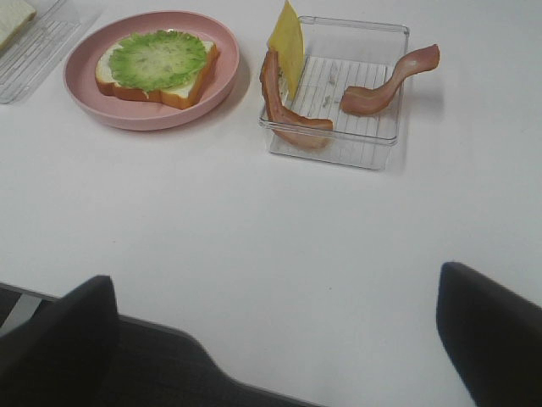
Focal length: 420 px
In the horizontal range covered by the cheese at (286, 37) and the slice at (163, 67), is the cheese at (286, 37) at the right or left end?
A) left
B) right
B
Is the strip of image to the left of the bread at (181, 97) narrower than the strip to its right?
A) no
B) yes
B
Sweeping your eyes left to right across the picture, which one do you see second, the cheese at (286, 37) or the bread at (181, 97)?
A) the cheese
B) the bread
A
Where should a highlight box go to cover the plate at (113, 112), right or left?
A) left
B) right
A
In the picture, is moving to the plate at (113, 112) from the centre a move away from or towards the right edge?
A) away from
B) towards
A
